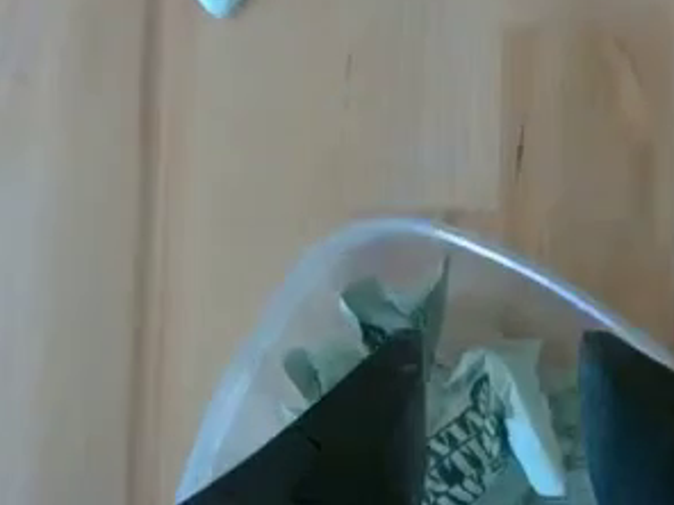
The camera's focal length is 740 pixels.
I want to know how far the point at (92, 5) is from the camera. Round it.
~0.22 m
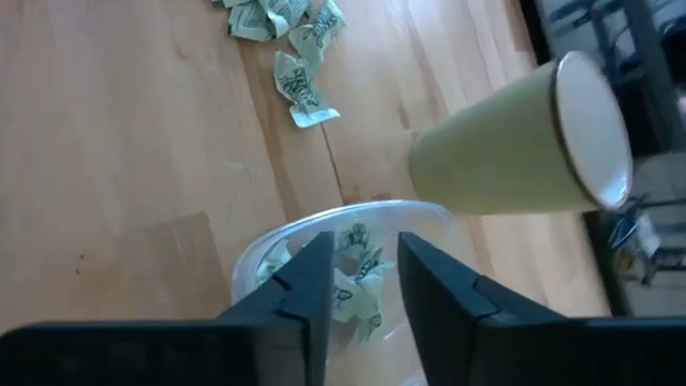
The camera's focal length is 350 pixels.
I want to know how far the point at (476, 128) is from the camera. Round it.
~0.23 m
